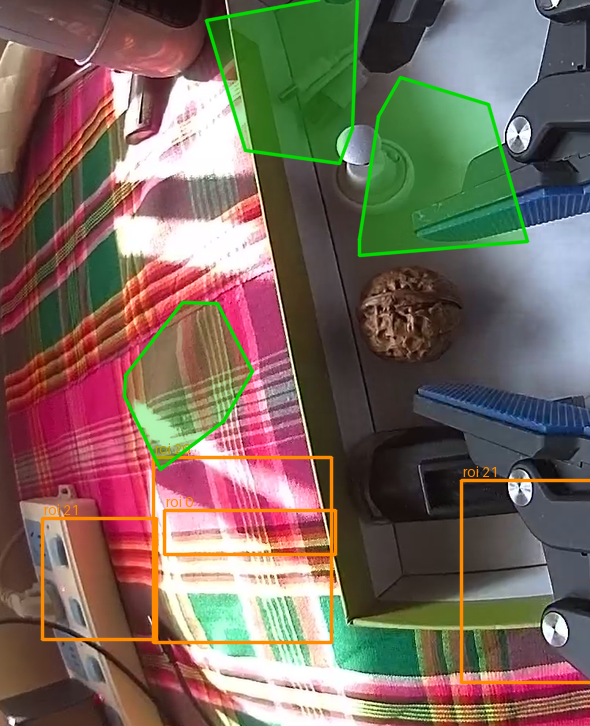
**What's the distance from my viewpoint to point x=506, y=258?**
0.129 metres

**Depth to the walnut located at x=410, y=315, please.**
0.124 metres

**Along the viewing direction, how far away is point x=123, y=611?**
0.256 metres

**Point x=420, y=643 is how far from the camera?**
0.147 metres

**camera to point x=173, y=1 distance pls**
0.174 metres

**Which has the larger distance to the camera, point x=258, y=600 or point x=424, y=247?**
point x=258, y=600

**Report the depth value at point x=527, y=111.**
0.069 metres

